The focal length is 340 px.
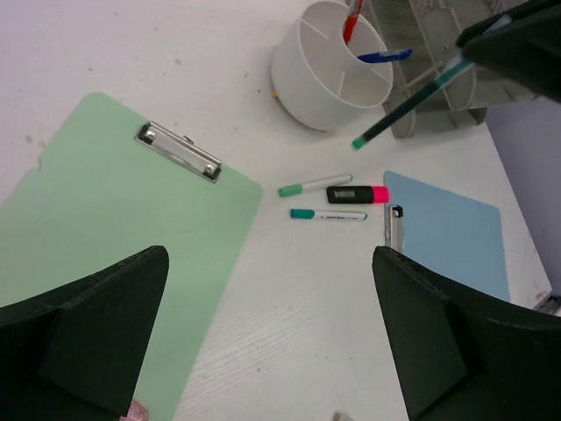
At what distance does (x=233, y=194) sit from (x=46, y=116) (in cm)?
20.2

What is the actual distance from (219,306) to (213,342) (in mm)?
37

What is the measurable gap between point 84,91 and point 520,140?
0.807 m

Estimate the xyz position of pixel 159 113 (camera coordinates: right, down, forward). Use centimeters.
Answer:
(-14.1, -11.5, 38.7)

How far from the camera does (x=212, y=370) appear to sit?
35.4 centimetres

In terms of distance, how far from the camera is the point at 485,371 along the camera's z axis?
6.8cm

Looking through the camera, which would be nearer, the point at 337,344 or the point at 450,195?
the point at 337,344

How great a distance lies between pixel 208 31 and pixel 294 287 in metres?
0.347

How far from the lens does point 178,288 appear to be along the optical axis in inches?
13.99

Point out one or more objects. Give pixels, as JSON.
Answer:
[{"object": "slim teal-tipped dark pen", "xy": [408, 103]}]

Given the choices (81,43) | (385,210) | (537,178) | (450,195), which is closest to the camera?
(81,43)

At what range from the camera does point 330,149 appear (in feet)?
1.636

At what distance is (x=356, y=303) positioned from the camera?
460mm

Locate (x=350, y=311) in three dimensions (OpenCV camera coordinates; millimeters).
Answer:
(89, 128, 453)

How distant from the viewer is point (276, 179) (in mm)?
443

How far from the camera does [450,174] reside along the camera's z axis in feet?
2.061

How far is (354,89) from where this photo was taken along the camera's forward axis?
0.443m

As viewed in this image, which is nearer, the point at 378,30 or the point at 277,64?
the point at 277,64
